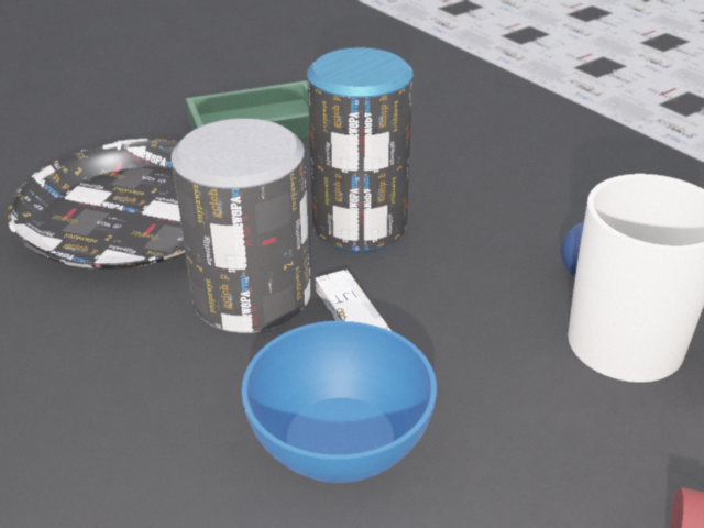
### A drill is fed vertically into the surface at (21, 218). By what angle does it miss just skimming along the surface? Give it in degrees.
47 deg

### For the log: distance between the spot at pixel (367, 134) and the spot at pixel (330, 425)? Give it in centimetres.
18.2 cm

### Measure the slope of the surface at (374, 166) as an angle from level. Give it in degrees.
90 deg

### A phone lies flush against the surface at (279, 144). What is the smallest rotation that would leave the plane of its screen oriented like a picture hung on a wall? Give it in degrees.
90 deg

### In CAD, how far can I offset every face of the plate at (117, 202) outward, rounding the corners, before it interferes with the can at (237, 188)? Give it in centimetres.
1.2 cm

